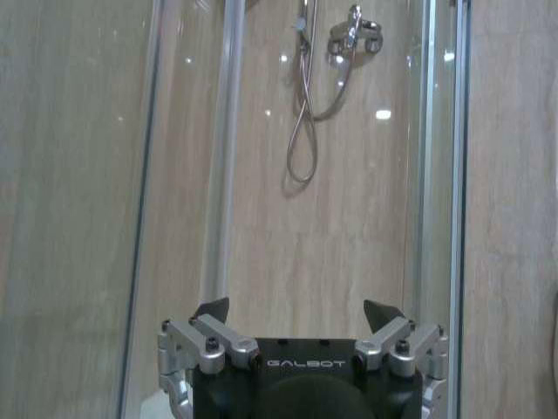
Depth reading at the surface at (46, 152)? Give it in mm. Answer: 486 mm
From the camera, how far is the surface at (501, 250)? Give it in mm. Answer: 923 mm
Find the distance between the surface at (282, 195) and the surface at (46, 152). Give it in mm. Answer: 727 mm
Find the distance between the surface at (282, 195) and the camera. Give it in mm. Answer: 1091 mm
I need to know: is the surface at (336, 84) over 2000 mm from the camera? Answer: nope
Say the depth of the surface at (394, 144). Give it in mm. Answer: 1033 mm
